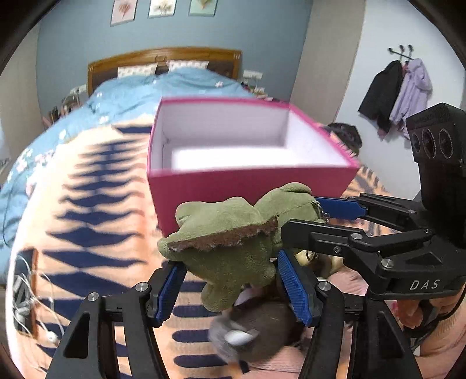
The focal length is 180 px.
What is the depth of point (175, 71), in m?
1.232
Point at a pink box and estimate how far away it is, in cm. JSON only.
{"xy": [217, 149], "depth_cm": 35.3}
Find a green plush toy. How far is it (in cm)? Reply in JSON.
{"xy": [227, 242], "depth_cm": 9.3}
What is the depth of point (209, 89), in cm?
123.3
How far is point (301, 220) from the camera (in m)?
0.109
